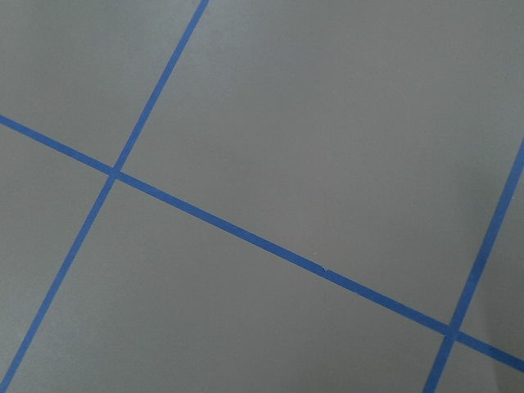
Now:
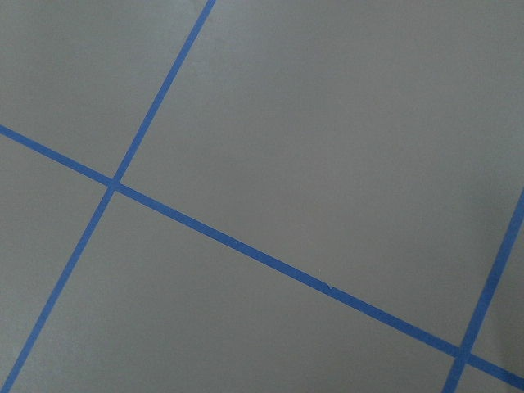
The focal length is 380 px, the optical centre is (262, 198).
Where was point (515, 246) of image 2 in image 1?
[501, 228]
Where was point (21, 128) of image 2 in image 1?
[22, 119]
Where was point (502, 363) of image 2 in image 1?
[489, 340]
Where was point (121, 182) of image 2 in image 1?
[122, 170]
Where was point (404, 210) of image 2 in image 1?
[395, 196]
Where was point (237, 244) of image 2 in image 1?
[236, 229]
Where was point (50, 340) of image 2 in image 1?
[53, 324]
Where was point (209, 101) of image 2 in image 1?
[207, 92]
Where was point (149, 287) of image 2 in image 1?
[150, 272]
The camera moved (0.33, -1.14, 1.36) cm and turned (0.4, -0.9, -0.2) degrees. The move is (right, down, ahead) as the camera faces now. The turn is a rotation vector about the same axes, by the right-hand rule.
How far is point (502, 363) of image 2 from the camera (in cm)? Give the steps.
In image 1: (489, 340)
Lens distortion: small
Corrected for the turn = (489, 340) rotated by (-0.4, 0.9, 0.2) degrees = (497, 345)
Disparity in y = 345 - 363 = -18 px
Pixels from centre = 345 - 198 = 147 px
Depth = (focal length * move down - pixels from centre * move ahead) / disparity = (380 * (-1.14) - 147 * 1.36) / (-18) = (-433.2 - 199.92) / (-18) = -633.12 / (-18) = 35.2 cm
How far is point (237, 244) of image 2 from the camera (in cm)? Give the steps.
In image 1: (236, 229)
Lens distortion: small
Corrected for the turn = (236, 229) rotated by (-0.4, 0.9, 0.2) degrees = (242, 232)
Disparity in y = 232 - 244 = -12 px
Pixels from centre = 232 - 198 = 34 px
Depth = (focal length * move down - pixels from centre * move ahead) / disparity = (380 * (-1.14) - 34 * 1.36) / (-12) = (-433.2 - 46.24) / (-12) = -479.44 / (-12) = 40.0 cm
